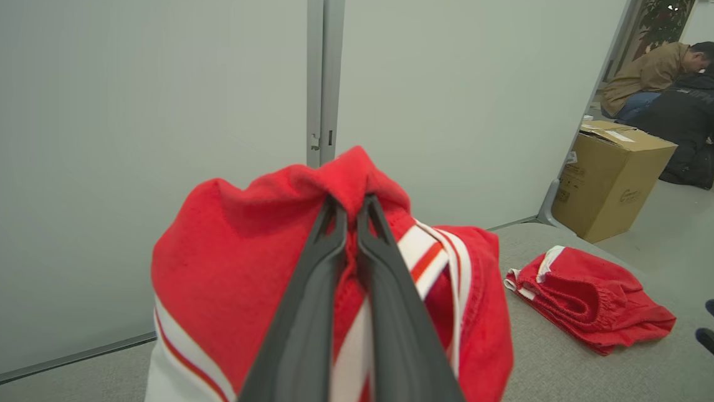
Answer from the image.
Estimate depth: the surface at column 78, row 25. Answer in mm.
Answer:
254 millimetres
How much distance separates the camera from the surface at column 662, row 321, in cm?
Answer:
38.0 centimetres
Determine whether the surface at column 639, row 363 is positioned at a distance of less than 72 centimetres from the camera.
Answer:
yes
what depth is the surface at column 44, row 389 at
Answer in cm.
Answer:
26.1 centimetres
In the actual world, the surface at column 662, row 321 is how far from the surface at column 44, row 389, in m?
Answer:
0.669 metres
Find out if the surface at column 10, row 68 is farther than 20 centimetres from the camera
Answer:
yes
